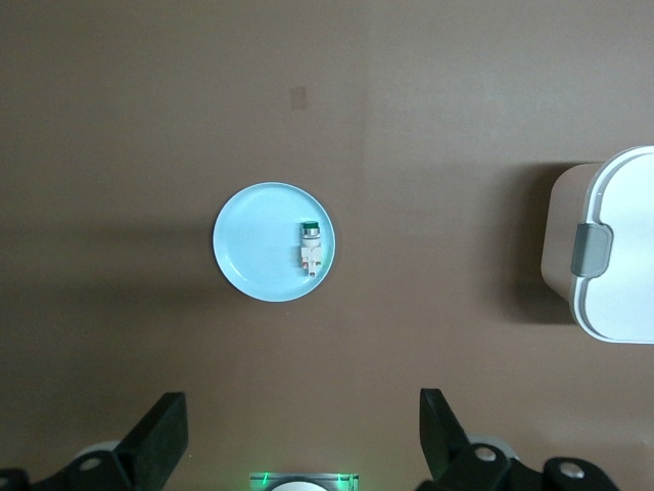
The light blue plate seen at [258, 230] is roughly 18.4 cm across.
